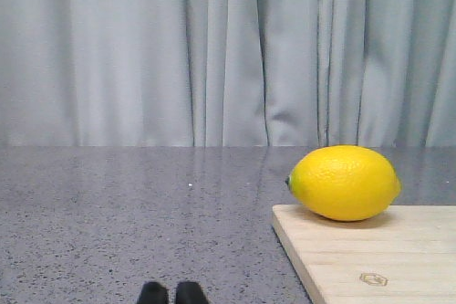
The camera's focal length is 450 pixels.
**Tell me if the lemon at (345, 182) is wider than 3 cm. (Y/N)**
Y.

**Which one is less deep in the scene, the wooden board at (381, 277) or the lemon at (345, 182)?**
wooden board

